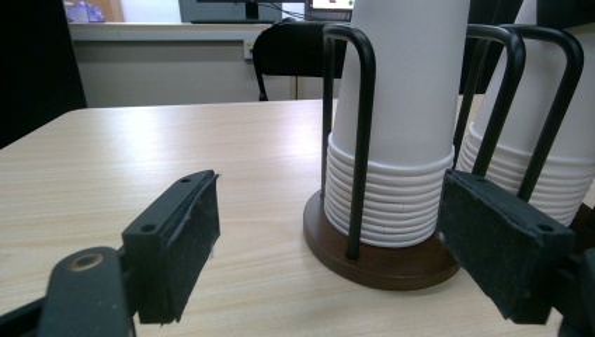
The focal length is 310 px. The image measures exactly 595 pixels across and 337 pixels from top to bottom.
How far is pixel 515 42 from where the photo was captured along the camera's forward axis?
0.136 meters

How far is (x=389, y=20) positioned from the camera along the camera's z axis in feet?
0.451

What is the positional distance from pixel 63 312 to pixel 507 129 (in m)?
0.221

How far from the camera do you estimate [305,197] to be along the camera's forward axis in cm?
25.2

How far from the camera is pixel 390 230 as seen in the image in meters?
0.174

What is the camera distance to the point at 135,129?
1.285ft

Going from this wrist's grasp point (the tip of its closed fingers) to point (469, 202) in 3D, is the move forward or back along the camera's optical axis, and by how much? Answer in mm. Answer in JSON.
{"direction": "back", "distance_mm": 29}

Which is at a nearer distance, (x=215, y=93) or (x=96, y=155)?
(x=96, y=155)

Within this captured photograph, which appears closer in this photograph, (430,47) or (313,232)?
(430,47)

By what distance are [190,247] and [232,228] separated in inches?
5.55

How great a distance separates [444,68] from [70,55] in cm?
131.3

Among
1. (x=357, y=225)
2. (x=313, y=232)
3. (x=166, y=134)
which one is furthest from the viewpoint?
(x=166, y=134)

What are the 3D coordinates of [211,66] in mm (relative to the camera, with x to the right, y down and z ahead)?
(-415, -490, 1458)

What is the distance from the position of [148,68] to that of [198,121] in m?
1.197

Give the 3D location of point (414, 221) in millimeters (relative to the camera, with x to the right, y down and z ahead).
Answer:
(66, 30, 173)

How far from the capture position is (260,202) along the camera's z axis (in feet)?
0.803

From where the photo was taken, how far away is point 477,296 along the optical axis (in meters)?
0.163

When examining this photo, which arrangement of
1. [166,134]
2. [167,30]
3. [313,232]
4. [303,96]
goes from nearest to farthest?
1. [313,232]
2. [166,134]
3. [167,30]
4. [303,96]

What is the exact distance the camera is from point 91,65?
1.354 metres

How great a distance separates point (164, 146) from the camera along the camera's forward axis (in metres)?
0.343

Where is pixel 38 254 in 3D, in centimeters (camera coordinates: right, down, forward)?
(-16.2, 5.4, 18.9)

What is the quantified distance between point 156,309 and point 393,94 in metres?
0.130

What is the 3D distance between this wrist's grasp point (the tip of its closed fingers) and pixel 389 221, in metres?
0.075

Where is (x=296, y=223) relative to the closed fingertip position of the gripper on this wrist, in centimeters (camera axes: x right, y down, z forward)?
(-1.0, 3.2, 10.7)

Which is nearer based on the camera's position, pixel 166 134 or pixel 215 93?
pixel 166 134

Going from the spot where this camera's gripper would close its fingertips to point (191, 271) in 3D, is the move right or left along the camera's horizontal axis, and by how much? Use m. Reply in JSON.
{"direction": "left", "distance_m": 0.037}

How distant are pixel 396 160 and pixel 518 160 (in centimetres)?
8.6
